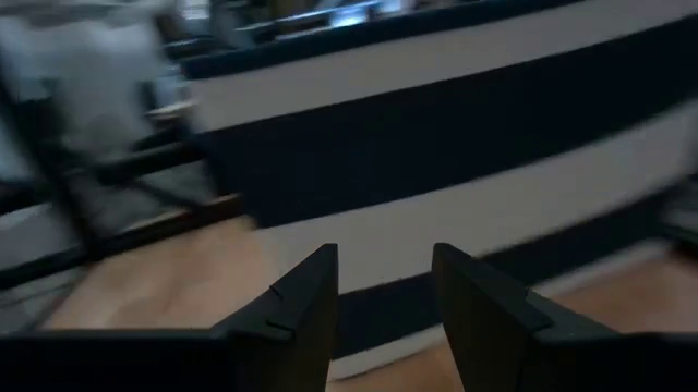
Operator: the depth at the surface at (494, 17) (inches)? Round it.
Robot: 7 inches
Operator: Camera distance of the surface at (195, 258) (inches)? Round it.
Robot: 23 inches
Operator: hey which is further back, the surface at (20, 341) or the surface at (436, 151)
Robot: the surface at (436, 151)
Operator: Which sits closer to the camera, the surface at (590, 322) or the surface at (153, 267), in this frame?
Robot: the surface at (590, 322)
